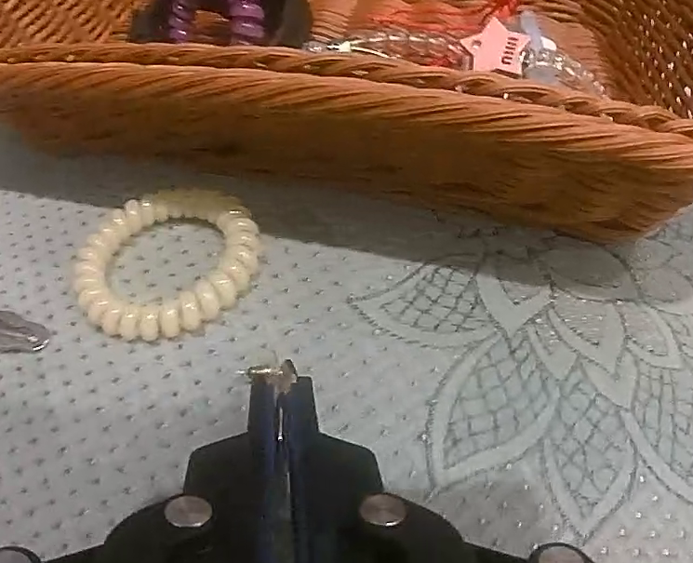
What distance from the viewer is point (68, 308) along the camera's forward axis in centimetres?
15.7

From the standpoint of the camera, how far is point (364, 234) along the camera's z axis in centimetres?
17.3

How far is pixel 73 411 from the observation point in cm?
13.5

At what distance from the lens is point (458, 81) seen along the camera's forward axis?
11.8 centimetres

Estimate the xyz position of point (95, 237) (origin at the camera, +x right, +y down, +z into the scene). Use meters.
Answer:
(-0.077, -0.013, 0.164)

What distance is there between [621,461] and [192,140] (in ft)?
0.495

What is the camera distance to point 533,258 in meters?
0.167

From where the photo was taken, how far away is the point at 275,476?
9.0 cm

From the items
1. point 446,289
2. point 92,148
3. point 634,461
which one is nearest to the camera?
point 634,461

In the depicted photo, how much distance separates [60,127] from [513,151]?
0.147 metres

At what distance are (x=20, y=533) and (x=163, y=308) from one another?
2.82 inches

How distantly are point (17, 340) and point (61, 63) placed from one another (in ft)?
0.266

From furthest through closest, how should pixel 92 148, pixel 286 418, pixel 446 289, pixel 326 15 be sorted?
pixel 326 15 > pixel 92 148 > pixel 446 289 > pixel 286 418

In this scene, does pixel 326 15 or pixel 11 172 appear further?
pixel 326 15

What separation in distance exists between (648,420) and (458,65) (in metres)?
0.130

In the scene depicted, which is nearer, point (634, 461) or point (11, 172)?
point (634, 461)

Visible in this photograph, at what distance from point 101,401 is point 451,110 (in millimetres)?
111

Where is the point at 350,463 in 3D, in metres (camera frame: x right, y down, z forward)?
(0.001, 0.031, 0.093)

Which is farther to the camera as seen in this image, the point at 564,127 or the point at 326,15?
the point at 326,15

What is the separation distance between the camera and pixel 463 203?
169 millimetres

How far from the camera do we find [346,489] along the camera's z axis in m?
0.087

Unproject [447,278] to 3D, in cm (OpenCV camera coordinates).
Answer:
(2.9, -0.1, 16.2)

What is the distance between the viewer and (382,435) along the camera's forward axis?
5.25 inches
